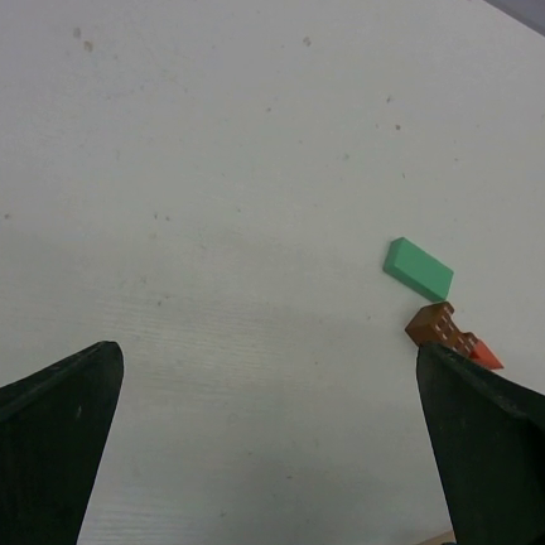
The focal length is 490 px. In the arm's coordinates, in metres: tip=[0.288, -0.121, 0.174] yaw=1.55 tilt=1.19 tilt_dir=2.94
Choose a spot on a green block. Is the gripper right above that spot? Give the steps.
Green block: pixel (419, 268)
Where the gripper would land: (152, 413)
Error right in the image ≈ 0.204 m
Error up in the image ≈ 0.122 m
Image right, in the arm's axes = (cos(yaw), sin(yaw)) = (cos(1.55), sin(1.55)) = (0.021, 1.000)
Image up, in the arm's axes = (-sin(yaw), cos(yaw)) = (-1.000, 0.021)
Move = error right * image right + error up * image up = 0.204 * (0.021, 1.000) + 0.122 * (-1.000, 0.021) = (-0.118, 0.207) m
Goal = tip + move = (0.288, -0.121) + (-0.118, 0.207) = (0.170, 0.086) m
Length of the move = sqrt((-0.118)^2 + 0.207^2) = 0.238 m
Lined up (within 0.02 m)? 0.238 >= 0.02, so no
